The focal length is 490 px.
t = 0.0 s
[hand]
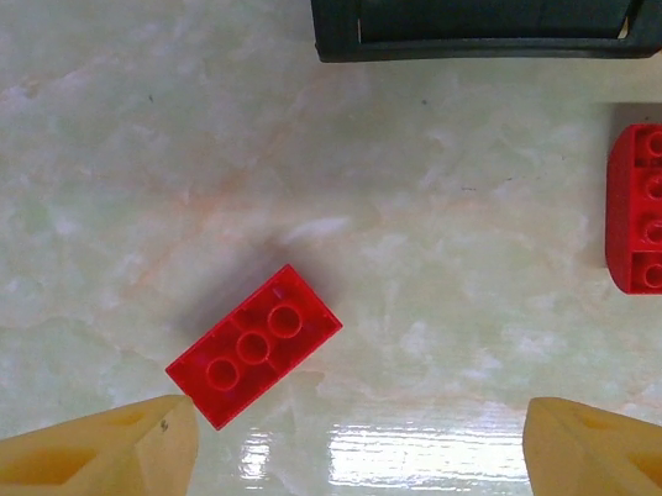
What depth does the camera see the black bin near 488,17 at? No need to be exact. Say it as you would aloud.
Sixteen centimetres.
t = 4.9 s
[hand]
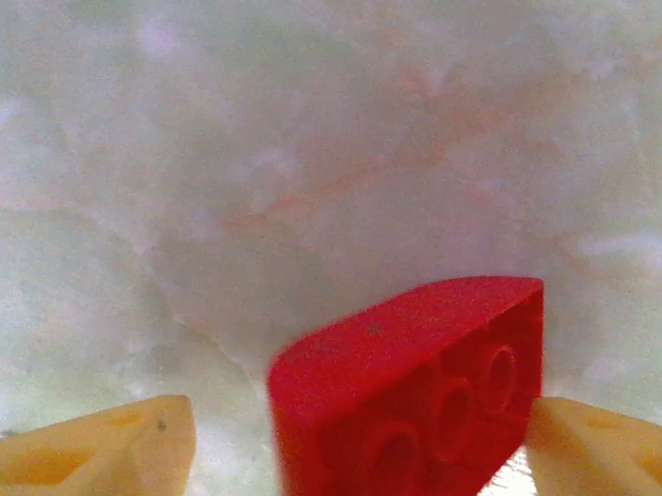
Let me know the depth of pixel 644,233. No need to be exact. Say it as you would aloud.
Ten centimetres.
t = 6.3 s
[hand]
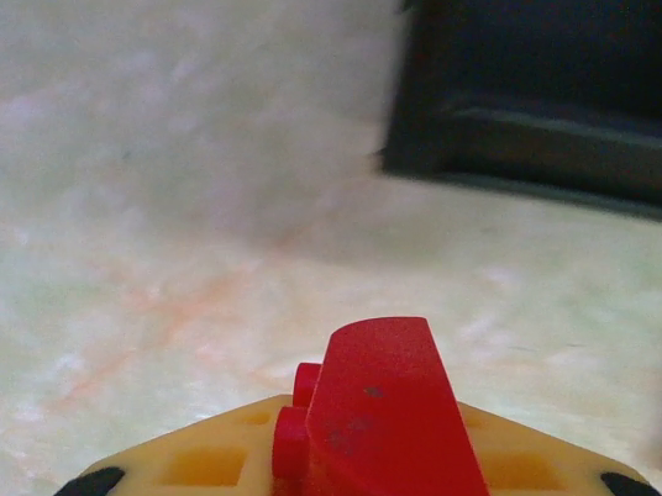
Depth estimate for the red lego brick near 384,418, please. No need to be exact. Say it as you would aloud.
Seven centimetres.
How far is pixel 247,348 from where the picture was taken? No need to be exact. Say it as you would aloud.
Sixteen centimetres.
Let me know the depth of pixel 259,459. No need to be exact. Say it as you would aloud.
Seven centimetres.
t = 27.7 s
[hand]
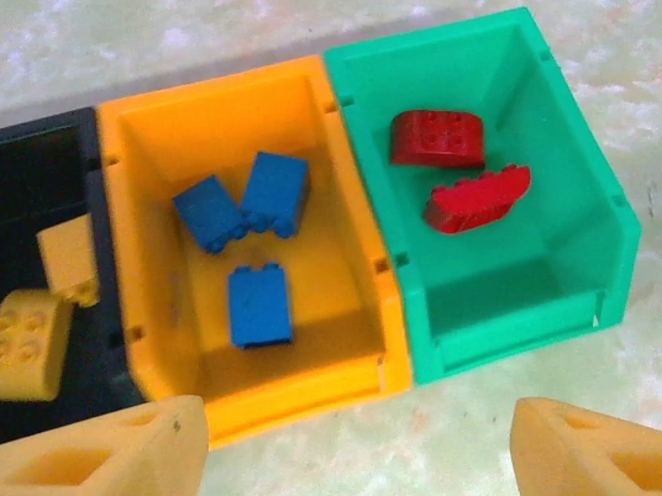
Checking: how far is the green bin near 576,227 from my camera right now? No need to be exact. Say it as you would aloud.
Twenty-six centimetres.
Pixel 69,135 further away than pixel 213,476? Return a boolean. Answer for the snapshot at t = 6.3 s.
True
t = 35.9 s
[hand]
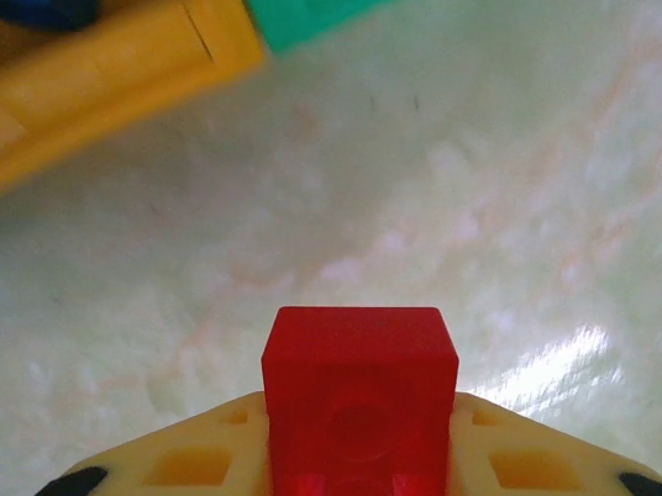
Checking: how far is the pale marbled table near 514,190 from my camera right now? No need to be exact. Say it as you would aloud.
Eighteen centimetres.
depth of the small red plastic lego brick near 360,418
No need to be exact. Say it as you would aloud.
Eight centimetres.
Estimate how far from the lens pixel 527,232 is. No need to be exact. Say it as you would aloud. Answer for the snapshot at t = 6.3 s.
Fifteen centimetres.
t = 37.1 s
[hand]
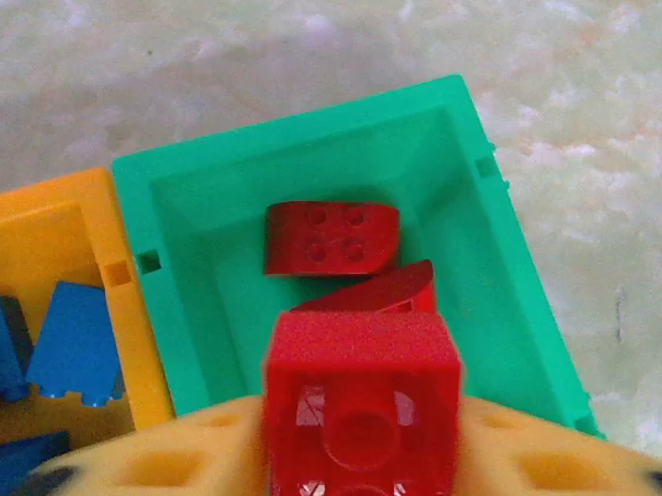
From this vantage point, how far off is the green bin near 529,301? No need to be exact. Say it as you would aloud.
Fifteen centimetres.
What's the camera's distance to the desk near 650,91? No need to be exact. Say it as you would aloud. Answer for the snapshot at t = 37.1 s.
Twenty-five centimetres.
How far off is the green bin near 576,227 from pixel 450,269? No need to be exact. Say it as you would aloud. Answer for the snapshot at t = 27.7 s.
Eight centimetres.
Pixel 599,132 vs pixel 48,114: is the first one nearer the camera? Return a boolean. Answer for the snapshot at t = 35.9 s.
False
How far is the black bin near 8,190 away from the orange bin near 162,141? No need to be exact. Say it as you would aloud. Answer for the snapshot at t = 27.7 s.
Ten centimetres.
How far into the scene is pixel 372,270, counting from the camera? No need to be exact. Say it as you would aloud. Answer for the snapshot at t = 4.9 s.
Ten centimetres.
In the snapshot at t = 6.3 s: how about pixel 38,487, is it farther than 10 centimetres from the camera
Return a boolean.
True
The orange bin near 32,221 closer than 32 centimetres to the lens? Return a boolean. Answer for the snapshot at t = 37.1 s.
True
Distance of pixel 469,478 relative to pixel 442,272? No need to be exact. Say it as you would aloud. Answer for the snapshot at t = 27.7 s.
Twelve centimetres.
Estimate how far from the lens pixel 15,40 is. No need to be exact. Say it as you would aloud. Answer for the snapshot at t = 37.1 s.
Twenty-four centimetres.
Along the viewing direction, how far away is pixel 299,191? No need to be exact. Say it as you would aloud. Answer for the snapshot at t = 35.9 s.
Nineteen centimetres.
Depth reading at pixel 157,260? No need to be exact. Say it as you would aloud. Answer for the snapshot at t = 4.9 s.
Ten centimetres.
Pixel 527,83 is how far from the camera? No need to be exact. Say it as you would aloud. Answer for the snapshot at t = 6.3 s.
Eleven centimetres.
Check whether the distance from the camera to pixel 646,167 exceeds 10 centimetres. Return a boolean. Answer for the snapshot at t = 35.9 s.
True
